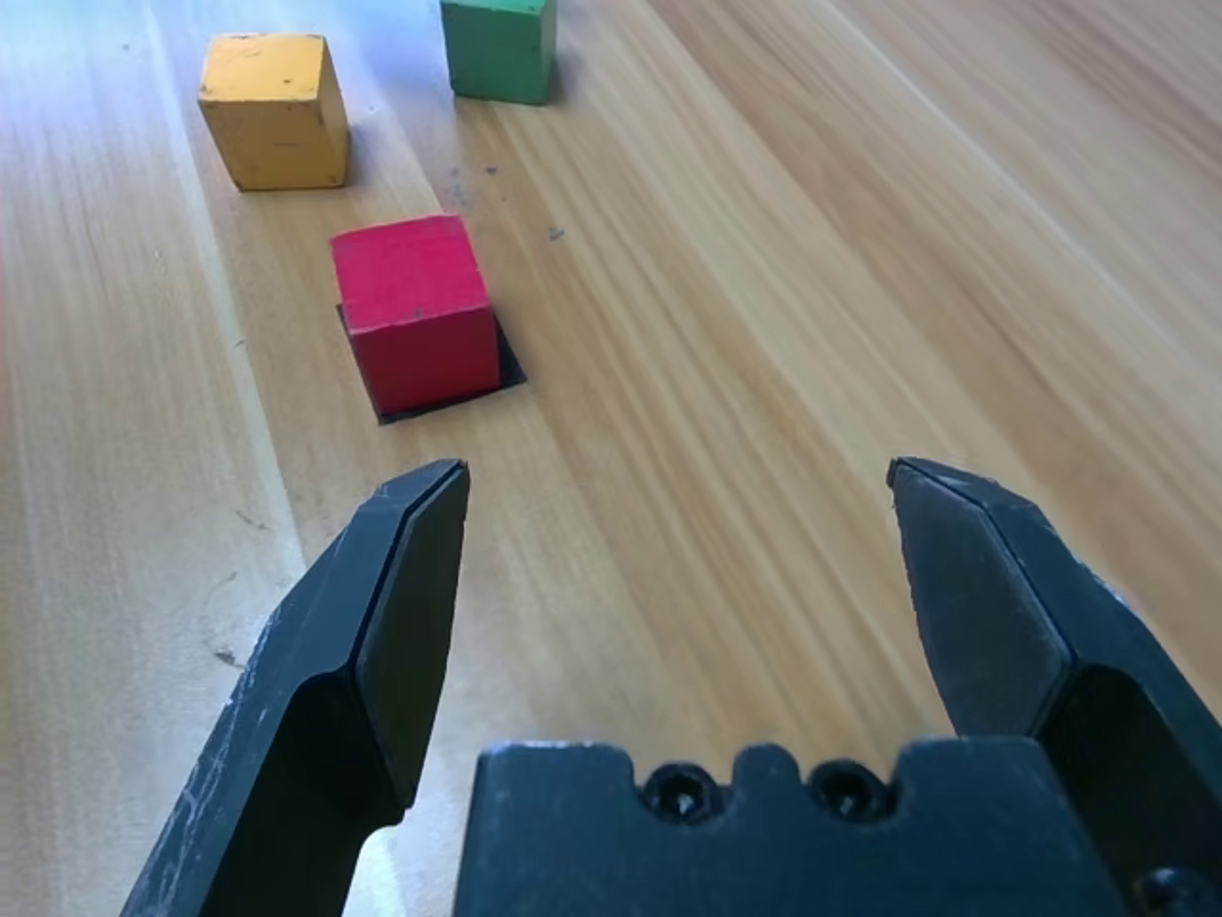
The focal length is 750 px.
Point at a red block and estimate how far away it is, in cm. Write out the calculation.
Location: (415, 308)
Endpoints: (389, 225), (446, 403)
Size in the image = √((446 − 389)² + (403 − 225)²) = 187 px
Real size ≈ 5.6 cm
Distance from the camera = focal length × real size ÷ size in the image = 750 × 5.6 ÷ 187 = 22.5 cm
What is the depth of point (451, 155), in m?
0.303
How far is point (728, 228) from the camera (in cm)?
29.2
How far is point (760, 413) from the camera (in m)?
0.246
